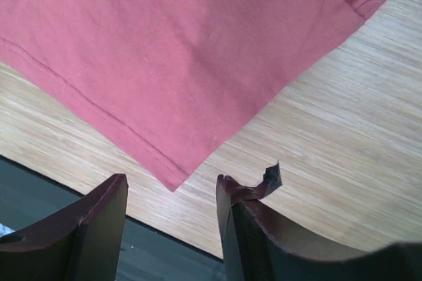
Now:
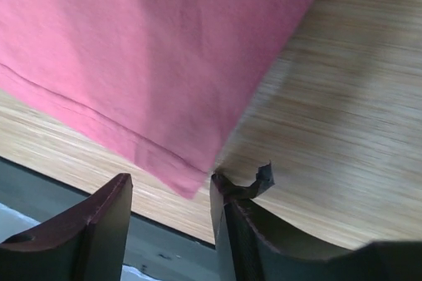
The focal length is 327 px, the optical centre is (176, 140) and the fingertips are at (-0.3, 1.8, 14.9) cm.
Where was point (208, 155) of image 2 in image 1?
[197, 162]
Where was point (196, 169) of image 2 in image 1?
[185, 170]
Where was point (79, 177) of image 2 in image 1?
[75, 175]
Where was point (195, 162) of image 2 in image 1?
[186, 165]
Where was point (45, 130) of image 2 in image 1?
[69, 135]
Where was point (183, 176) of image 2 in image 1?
[174, 176]
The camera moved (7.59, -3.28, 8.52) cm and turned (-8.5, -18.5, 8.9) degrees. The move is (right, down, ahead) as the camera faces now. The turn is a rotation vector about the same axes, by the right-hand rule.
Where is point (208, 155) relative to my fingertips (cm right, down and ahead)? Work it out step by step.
In image 1: (197, 162)
Lens distortion: small
Without the rotation = (197, 162) rotated by (8.5, 18.5, -8.9) degrees = (309, 100)
Disparity in x = 309 − 208 = 101 px
Pixels from centre = 309 − 176 = 133 px
Depth = (focal length × move right − pixels from centre × move ahead) ÷ disparity = (327 × 7.59 − 133 × 8.52) ÷ 101 = (2481.93 − 1133.16) ÷ 101 = 1348.77 ÷ 101 = 13.4 cm
Right of the camera = (x − centre x) × depth ÷ focal length = (208 − 176) × 13.4 ÷ 327 = 1.3 cm
Down from the camera = (y − centre y) × depth ÷ focal length = (155 − 140) × 13.4 ÷ 327 = 0.6 cm
From the fingertips = (right, down, depth) − fingertips = (1.3, 0.6, 13.4) − (-0.3, 1.8, 14.9) = (1.6, -1.2, -1.5) cm
Between the fingers? no
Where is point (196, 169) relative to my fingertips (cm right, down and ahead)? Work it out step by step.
In image 1: (185, 170)
Lens distortion: small
Without the rotation = (185, 170) rotated by (8.5, 18.5, -8.9) degrees = (296, 111)
Disparity in x = 296 − 196 = 100 px
Pixels from centre = 296 − 176 = 120 px
Depth = (focal length × move right − pixels from centre × move ahead) ÷ disparity = (327 × 7.59 − 120 × 8.52) ÷ 100 = (2481.93 − 1022.4) ÷ 100 = 1459.53 ÷ 100 = 14.6 cm
Right of the camera = (x − centre x) × depth ÷ focal length = (196 − 176) × 14.6 ÷ 327 = 0.9 cm
Down from the camera = (y − centre y) × depth ÷ focal length = (169 − 140) × 14.6 ÷ 327 = 1.3 cm
From the fingertips = (right, down, depth) − fingertips = (0.9, 1.3, 14.6) − (-0.3, 1.8, 14.9) = (1.2, -0.5, -0.3) cm
Between the fingers? yes
